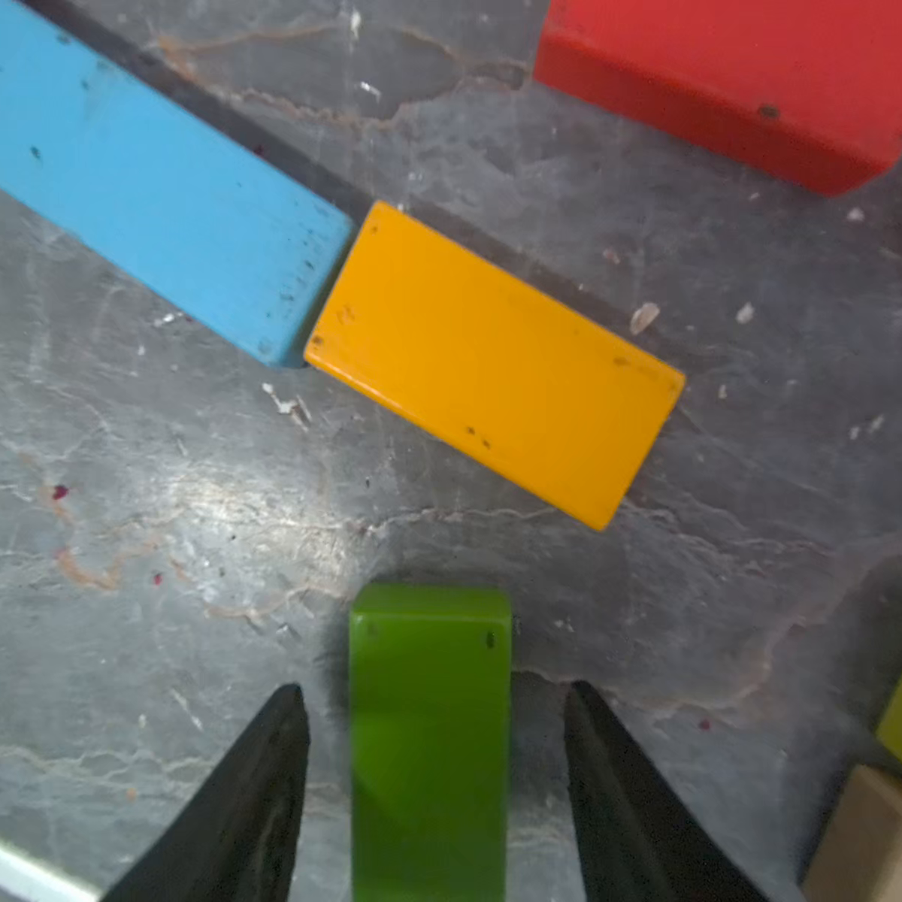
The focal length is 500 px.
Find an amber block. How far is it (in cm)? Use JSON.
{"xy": [492, 362], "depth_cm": 8.7}
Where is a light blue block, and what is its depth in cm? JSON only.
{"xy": [121, 171], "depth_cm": 9.0}
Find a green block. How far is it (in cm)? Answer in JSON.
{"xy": [432, 751], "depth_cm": 9.2}
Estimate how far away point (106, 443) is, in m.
0.109
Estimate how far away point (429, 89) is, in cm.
9.9
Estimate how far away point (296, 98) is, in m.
0.101
